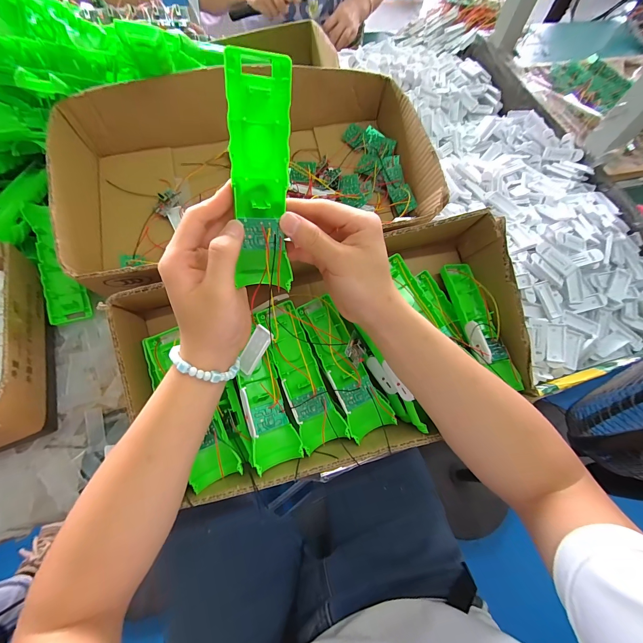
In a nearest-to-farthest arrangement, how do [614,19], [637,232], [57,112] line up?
1. [57,112]
2. [637,232]
3. [614,19]

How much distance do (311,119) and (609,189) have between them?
1.586ft

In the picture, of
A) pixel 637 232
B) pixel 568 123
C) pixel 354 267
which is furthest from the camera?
pixel 568 123

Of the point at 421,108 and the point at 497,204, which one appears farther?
the point at 421,108

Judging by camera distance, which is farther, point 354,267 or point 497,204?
point 497,204

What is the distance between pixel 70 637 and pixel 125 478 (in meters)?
0.102

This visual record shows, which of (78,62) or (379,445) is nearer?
(379,445)

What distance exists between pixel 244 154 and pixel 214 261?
3.25 inches

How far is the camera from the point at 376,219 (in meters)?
0.242

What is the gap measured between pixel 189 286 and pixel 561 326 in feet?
1.468

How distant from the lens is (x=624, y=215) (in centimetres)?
46.8

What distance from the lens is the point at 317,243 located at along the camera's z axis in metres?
0.236

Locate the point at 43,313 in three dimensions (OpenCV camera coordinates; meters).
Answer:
(-0.321, -0.009, 0.348)

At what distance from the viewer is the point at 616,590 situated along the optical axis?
19.3cm

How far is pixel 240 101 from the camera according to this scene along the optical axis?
201 mm

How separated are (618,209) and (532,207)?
5.13 inches

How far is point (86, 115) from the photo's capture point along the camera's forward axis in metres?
0.365

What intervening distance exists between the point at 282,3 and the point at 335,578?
43.60 inches

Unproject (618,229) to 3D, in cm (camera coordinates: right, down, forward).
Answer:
(42.8, -13.2, 43.4)

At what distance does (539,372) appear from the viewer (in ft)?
1.288

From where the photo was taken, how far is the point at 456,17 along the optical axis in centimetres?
72.7

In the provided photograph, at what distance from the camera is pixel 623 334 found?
16.31 inches

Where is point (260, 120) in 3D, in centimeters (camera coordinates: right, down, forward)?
(-4.3, -14.1, 21.1)
